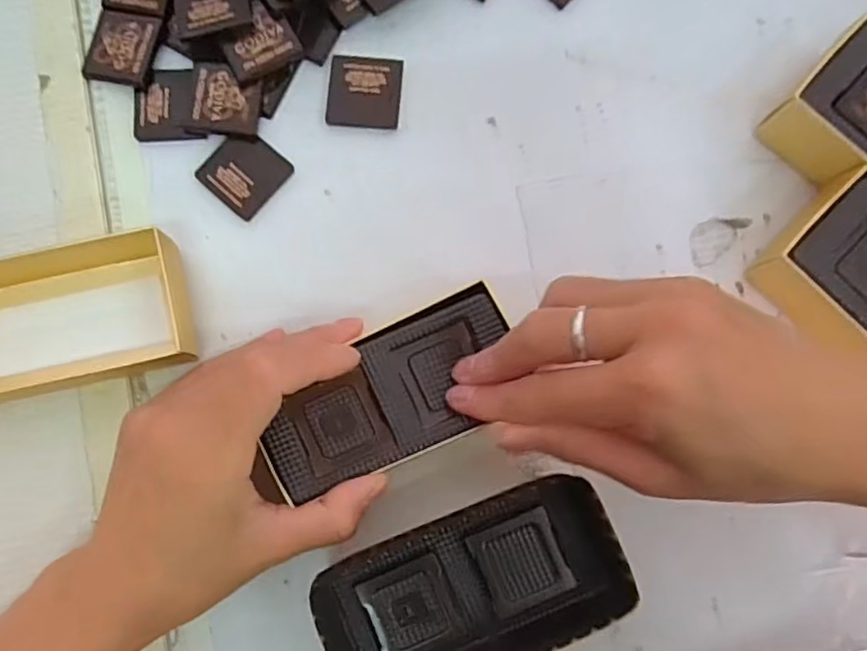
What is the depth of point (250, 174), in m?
0.300
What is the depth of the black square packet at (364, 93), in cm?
30.5
